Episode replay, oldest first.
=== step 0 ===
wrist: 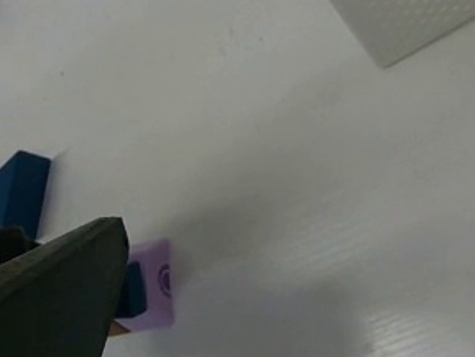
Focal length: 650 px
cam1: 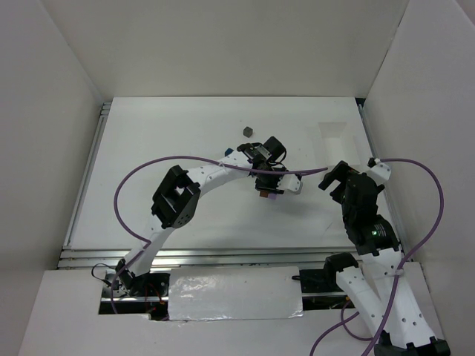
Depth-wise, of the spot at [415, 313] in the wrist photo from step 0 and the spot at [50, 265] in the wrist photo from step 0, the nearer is the spot at [50, 265] in the wrist photo from step 0.
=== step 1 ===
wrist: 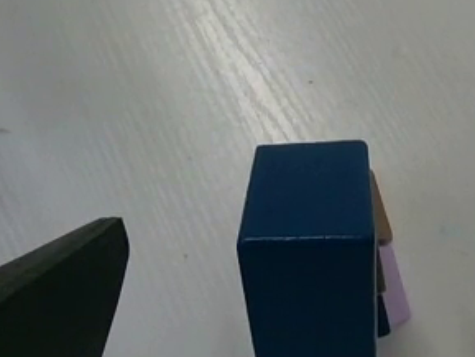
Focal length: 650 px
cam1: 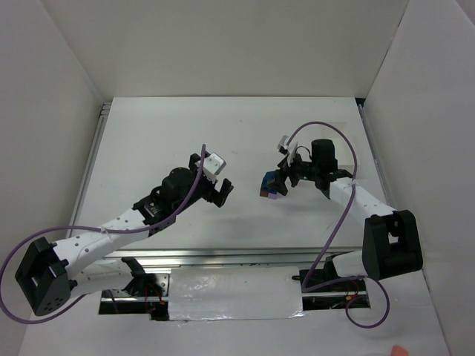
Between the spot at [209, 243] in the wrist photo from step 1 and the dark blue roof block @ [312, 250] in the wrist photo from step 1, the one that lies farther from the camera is the spot at [209, 243] in the wrist photo from step 1.
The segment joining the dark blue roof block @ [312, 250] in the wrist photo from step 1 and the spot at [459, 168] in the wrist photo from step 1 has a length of 142 mm.
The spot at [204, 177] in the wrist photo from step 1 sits 275 mm from the camera.
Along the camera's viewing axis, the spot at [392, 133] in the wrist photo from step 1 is 264 mm out.
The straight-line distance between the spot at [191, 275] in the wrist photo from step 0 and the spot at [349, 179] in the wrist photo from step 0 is 112 mm.
